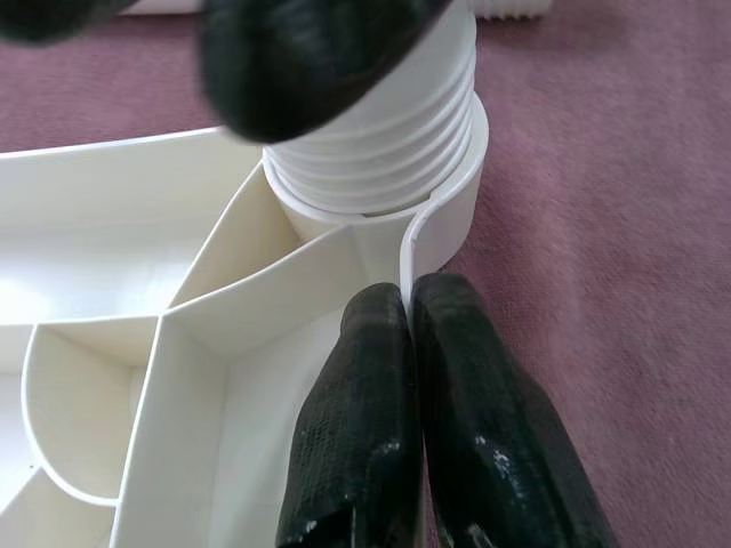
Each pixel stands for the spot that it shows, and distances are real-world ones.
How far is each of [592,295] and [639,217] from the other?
0.104 ft

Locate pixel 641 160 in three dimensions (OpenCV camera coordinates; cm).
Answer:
(9.0, -3.7, 15.2)

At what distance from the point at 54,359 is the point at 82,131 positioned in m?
0.111

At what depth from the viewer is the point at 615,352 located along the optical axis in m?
0.125

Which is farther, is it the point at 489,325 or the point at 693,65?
the point at 693,65

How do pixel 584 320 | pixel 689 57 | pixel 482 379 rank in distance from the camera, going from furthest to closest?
pixel 689 57 > pixel 584 320 > pixel 482 379

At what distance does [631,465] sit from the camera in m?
0.112

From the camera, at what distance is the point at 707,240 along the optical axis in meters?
0.136

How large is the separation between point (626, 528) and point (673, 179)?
0.105 meters

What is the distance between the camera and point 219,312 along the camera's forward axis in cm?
14.3

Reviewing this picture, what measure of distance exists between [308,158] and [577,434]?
0.313 ft

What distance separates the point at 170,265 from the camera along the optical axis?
0.188m

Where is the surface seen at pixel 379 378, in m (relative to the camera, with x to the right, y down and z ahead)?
(0.001, 0.014, 0.062)

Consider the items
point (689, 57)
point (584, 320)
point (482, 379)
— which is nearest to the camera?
point (482, 379)

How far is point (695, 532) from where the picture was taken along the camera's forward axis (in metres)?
0.104

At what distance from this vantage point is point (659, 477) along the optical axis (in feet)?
0.360

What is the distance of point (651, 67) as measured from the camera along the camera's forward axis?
17.0cm

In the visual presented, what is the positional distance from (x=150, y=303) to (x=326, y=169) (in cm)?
10.9

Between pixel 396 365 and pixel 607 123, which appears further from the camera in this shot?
pixel 607 123

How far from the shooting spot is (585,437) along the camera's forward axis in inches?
4.59

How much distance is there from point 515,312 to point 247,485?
0.095 meters

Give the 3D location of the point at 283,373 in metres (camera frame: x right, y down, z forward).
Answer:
(-0.028, 0.033, 0.150)
